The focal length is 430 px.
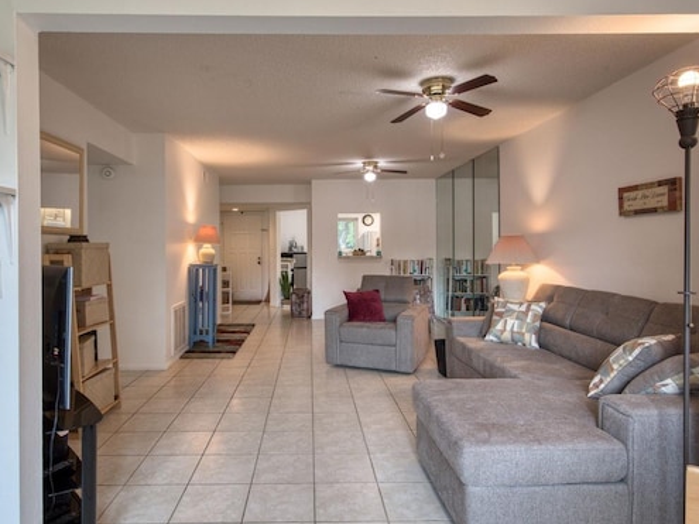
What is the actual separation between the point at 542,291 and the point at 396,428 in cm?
193

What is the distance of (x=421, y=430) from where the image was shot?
241cm

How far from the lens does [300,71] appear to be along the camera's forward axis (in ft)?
9.25

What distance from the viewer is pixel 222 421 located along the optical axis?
10.2 feet

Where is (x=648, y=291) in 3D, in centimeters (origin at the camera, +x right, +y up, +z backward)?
(199, -19, -293)

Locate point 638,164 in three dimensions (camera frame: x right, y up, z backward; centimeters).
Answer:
(197, 67, -298)

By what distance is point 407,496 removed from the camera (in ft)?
7.21

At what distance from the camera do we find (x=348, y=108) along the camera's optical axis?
359 cm

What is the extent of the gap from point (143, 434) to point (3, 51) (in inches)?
94.6

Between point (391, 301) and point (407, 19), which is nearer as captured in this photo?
point (407, 19)

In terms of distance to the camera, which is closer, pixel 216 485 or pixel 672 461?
pixel 672 461

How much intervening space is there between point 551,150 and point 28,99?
13.1ft

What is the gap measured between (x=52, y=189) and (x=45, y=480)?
2208 millimetres

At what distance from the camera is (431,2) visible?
1.49m

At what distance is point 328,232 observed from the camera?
7.32 metres

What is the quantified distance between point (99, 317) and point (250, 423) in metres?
1.41

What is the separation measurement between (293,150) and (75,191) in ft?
7.93

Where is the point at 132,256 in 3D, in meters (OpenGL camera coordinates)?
(-2.23, 0.06, -4.35)

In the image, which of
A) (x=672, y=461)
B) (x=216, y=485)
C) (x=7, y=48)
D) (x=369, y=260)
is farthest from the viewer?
(x=369, y=260)

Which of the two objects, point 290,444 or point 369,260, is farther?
point 369,260

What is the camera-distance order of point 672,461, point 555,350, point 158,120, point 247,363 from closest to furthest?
1. point 672,461
2. point 555,350
3. point 158,120
4. point 247,363

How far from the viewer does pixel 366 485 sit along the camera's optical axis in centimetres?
230

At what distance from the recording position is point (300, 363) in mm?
4712
